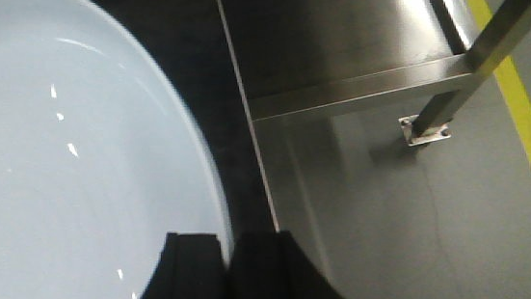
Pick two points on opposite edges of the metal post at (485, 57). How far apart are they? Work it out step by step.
Actual span ≈ 4.8 cm
Edges: (471, 47), (496, 65)
Span in pixels = √((496 − 471)² + (65 − 47)²) = 31 px
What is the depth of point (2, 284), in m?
0.18
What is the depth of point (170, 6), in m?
0.40
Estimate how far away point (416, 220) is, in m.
1.09
